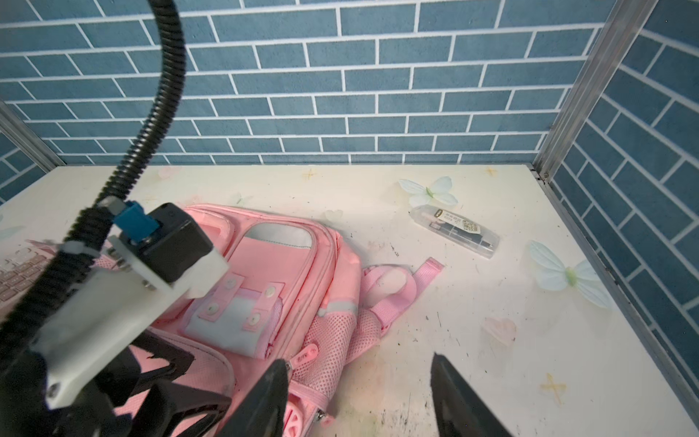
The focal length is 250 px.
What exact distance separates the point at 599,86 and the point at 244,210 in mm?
624

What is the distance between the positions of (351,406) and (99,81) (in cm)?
73.0

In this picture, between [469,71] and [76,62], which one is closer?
[469,71]

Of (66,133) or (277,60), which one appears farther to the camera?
(66,133)

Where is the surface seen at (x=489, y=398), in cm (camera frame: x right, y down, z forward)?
(14.1, 16.8, 25.9)

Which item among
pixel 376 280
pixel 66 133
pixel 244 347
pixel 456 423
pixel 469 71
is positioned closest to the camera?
pixel 456 423

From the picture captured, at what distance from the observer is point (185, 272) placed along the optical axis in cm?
13.9

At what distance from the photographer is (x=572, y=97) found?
0.449 metres

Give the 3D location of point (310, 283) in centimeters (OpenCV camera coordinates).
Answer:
(-5.4, 6.3, 29.9)

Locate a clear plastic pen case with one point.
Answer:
(454, 230)

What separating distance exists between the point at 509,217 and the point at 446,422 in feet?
1.408

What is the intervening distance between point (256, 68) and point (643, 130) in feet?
2.050

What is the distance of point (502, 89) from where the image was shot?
1.499 feet

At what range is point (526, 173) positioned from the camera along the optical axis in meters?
0.503

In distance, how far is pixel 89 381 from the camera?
11.5 cm

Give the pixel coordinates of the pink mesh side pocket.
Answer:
[333,333]

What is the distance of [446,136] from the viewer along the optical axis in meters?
0.529

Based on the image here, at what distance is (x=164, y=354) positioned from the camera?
0.629 feet

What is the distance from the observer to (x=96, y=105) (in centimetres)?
53.9
